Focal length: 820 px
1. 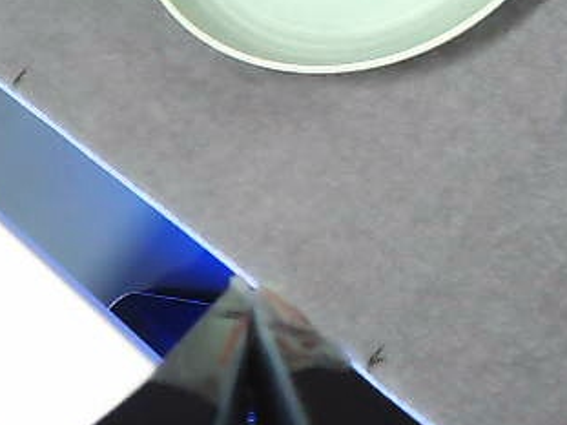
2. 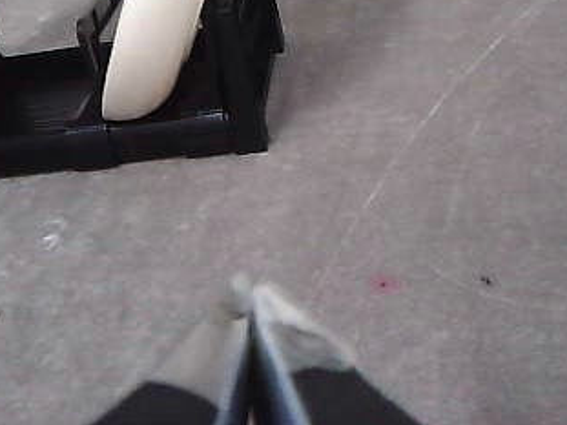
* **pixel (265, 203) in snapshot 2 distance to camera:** 367 mm
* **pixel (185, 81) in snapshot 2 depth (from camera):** 396 mm
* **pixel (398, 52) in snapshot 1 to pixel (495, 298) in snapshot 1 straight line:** 107 mm
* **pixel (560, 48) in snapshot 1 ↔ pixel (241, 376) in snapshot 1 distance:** 276 mm
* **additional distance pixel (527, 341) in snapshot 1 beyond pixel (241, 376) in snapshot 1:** 210 mm
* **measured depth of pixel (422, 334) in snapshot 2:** 289 mm
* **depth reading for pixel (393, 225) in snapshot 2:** 338 mm
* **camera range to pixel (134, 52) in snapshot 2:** 340 mm
